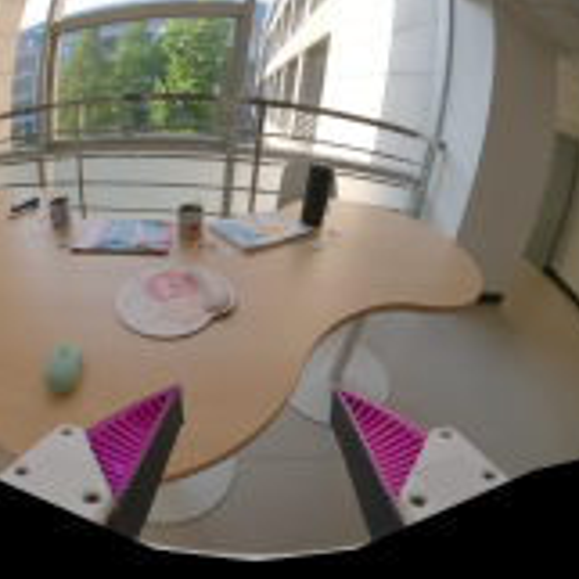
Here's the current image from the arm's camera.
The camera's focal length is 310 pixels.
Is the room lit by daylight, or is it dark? It is lit by daylight coming through the large windows.
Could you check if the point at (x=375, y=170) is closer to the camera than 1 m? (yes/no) no
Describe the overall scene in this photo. A curved wooden table stands indoors beside a metal railing and large windows, with trees and a building outside. On it are a green computer mouse, a round mouse mat, magazines or booklets, cup-like containers and a tall black object. A gripper with magenta ribbed inner surfaces reaches in from the bottom edge.
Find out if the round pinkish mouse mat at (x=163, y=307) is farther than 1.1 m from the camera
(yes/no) no
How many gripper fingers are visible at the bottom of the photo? Two fingers
